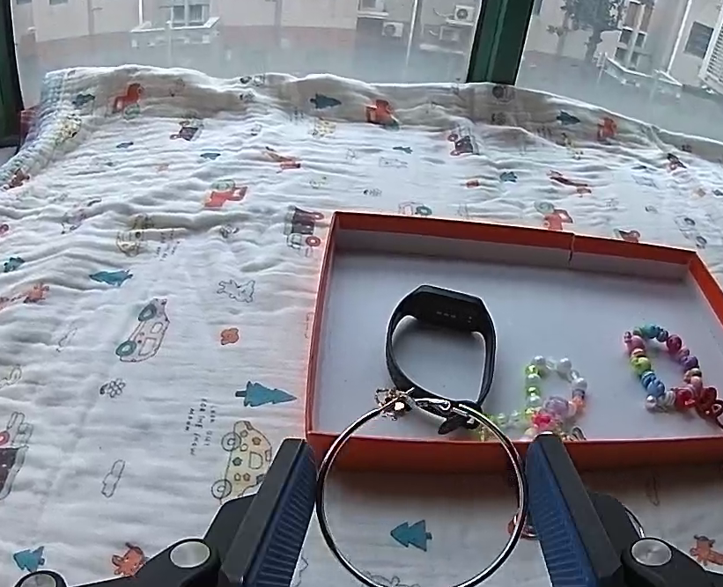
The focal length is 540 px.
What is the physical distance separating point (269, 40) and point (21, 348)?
0.425 meters

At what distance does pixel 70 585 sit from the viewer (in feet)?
0.647

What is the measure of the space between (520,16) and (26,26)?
1.914ft

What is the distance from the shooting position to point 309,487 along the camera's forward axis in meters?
0.115

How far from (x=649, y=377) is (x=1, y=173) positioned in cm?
58.3

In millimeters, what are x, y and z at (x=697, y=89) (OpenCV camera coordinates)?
(450, -286, 599)

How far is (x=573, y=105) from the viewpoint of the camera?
1.903 feet

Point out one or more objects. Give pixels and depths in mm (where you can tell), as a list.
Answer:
- large silver hoop earring (514, 519)
- orange tray (656, 450): 251 mm

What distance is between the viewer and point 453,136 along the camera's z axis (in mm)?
544

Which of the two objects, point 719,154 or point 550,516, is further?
point 719,154

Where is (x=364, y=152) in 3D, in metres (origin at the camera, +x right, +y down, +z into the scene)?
(0.001, -0.136, 0.513)

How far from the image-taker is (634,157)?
1.876 feet

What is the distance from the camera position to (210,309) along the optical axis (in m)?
0.345

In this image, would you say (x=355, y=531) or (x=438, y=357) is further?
(x=438, y=357)

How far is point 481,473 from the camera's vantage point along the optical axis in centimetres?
26.3

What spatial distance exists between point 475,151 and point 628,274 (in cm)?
19.8

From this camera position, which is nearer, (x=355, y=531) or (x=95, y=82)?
(x=355, y=531)

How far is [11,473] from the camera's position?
237mm
